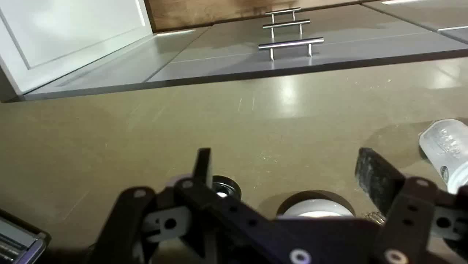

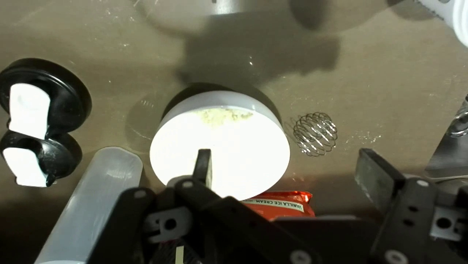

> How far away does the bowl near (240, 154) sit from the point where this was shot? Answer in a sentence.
In camera coordinates, the bowl near (240, 154) has a depth of 31.3 cm.
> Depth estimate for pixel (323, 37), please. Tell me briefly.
Pixel (323, 37) has a depth from the camera of 29.7 cm.
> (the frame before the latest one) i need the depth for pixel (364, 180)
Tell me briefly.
In camera coordinates, pixel (364, 180) has a depth of 15.3 cm.
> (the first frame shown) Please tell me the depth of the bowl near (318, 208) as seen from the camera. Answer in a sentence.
The bowl near (318, 208) appears at a camera distance of 50.1 cm.
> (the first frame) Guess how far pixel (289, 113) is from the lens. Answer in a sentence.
The distance from the camera to pixel (289, 113) comes out to 47.4 cm.
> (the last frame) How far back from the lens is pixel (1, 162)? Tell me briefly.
Looking through the camera, pixel (1, 162) is about 39.7 cm away.
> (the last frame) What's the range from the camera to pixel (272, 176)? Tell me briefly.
Measured from the camera, pixel (272, 176) is 34.0 cm away.
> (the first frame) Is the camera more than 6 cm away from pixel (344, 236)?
Yes.
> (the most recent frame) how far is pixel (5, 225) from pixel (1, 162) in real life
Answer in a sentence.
A string stretched from pixel (1, 162) to pixel (5, 225) would measure 18.9 cm.
